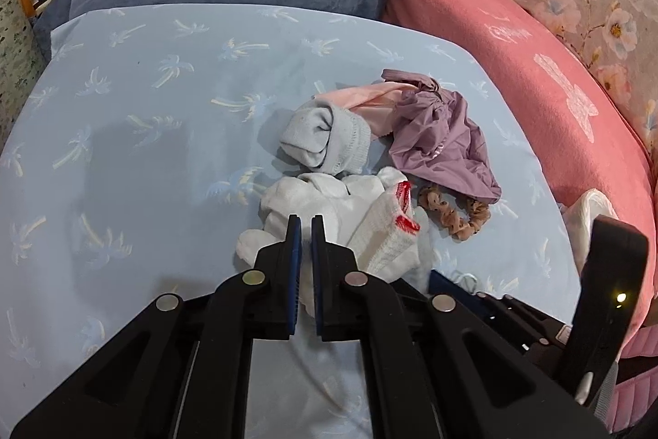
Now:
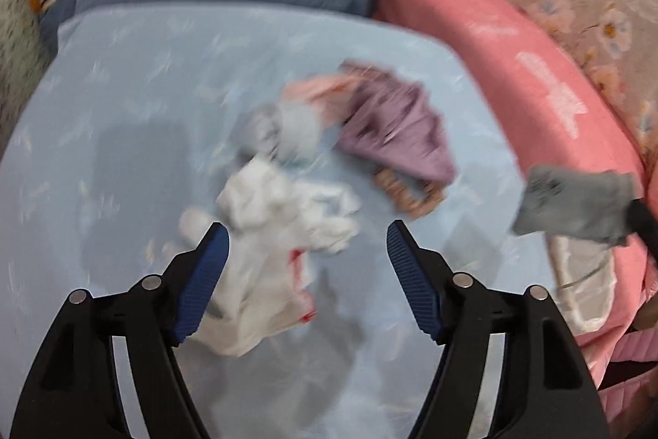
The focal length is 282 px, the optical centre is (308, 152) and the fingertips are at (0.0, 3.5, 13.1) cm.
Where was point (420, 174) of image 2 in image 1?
[469, 192]
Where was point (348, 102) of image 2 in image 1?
[388, 116]
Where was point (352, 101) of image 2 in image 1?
[394, 114]
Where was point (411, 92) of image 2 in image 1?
[452, 103]
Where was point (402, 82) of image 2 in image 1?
[443, 92]
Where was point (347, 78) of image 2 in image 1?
[386, 89]
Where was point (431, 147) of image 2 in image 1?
[474, 163]
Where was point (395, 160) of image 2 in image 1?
[445, 178]
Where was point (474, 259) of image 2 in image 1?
[513, 277]
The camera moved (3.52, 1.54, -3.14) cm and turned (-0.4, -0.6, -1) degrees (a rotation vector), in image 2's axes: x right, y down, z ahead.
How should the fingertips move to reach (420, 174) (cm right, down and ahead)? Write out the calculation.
Match in image 1: (469, 192)
Lens distortion: too large to triangulate
Estimated depth ≈ 22.8 cm
Right of the camera ≈ 9.6 cm
Down from the camera ≈ 1.9 cm
Offset = (right, down, depth) − fingertips = (9.6, 1.9, 22.8) − (0.0, 3.5, 13.1) = (9.6, -1.6, 9.7) cm
Would the fingertips close on that exact spot? no
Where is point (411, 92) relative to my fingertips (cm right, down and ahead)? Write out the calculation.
Match in image 1: (452, 103)
Lens distortion: too large to triangulate
Estimated depth ≈ 27.0 cm
Right of the camera ≈ 10.5 cm
Down from the camera ≈ -6.1 cm
Offset = (right, down, depth) − fingertips = (10.5, -6.1, 27.0) − (0.0, 3.5, 13.1) = (10.5, -9.6, 13.9) cm
Would the fingertips close on that exact spot? no
